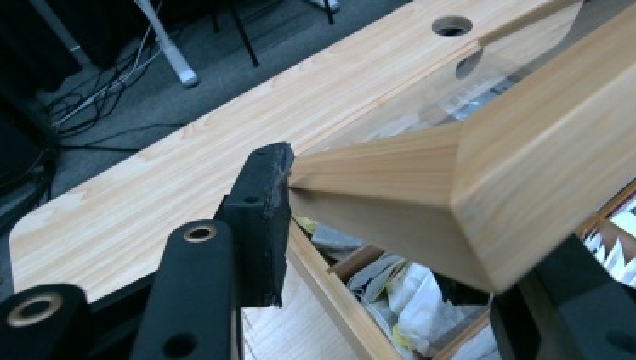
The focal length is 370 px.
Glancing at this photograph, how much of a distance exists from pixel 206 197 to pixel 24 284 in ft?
0.577

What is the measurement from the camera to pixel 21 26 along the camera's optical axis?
1.705m

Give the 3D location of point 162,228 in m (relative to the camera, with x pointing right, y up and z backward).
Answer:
(-0.145, -0.045, -0.347)

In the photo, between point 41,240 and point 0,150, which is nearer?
point 41,240

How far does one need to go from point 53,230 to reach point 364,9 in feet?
5.796

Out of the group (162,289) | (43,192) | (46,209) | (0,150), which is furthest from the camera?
(43,192)

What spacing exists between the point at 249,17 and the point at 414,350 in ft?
6.707

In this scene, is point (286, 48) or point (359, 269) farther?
point (286, 48)

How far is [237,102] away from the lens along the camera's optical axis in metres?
0.444

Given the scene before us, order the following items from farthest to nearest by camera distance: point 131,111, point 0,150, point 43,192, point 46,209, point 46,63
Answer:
1. point 46,63
2. point 131,111
3. point 43,192
4. point 0,150
5. point 46,209

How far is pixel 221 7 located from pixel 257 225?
90.69 inches

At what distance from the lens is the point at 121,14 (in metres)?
1.890

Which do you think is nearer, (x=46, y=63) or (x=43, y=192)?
(x=43, y=192)

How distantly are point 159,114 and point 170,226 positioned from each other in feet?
4.582

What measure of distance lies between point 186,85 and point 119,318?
1.756m

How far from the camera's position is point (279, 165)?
0.101 metres

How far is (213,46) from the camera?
1.861 m

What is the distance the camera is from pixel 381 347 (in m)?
0.179

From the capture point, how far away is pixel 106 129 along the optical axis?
5.203ft

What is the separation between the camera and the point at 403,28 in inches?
18.88

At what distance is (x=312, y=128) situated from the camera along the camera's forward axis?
1.289 ft

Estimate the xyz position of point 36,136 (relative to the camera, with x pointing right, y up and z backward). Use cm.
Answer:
(-102.1, 15.7, -135.5)

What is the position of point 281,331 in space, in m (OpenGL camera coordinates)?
(-0.026, -0.110, -0.267)
